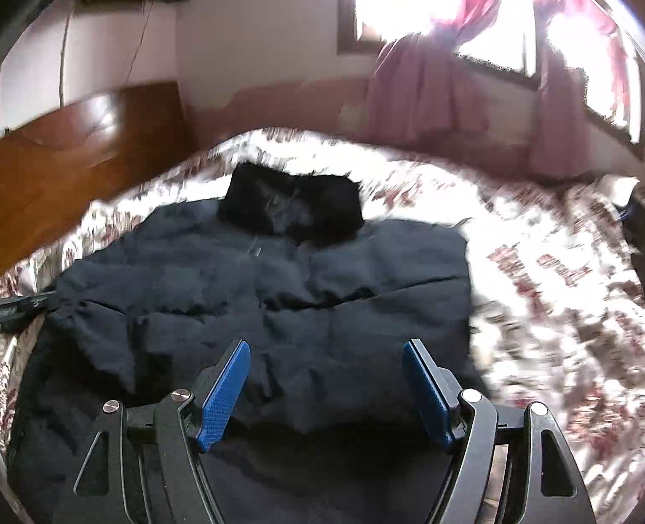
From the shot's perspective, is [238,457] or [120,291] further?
[120,291]

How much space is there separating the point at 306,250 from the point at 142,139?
4.146 feet

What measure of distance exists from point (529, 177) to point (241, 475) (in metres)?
1.392

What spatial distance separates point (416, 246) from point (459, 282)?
69 millimetres

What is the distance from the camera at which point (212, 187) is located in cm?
57.1

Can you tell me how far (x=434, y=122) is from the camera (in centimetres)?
88.6

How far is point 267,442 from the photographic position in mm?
153

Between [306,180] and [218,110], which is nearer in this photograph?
[306,180]

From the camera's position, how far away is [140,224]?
0.391 metres

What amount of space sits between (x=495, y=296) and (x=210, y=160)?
3.005 feet

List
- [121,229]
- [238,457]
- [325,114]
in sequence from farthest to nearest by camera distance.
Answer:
[325,114]
[121,229]
[238,457]

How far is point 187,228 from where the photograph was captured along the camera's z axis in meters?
0.367

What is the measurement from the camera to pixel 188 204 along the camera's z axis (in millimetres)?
419

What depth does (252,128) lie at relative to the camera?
1257 mm

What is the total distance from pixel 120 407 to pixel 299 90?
1.354 meters

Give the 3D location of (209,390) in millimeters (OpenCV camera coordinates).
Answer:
(-40, 44, 76)

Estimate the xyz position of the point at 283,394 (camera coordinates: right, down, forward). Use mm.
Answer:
(-29, 98, 173)

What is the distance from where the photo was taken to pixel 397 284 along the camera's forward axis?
233 millimetres

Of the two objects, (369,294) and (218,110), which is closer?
(369,294)

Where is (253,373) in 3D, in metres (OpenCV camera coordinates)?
(-0.055, 0.088, 0.188)

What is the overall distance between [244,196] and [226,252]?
104mm

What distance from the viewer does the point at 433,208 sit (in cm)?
40.4

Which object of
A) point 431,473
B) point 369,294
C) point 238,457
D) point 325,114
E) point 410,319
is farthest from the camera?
point 325,114
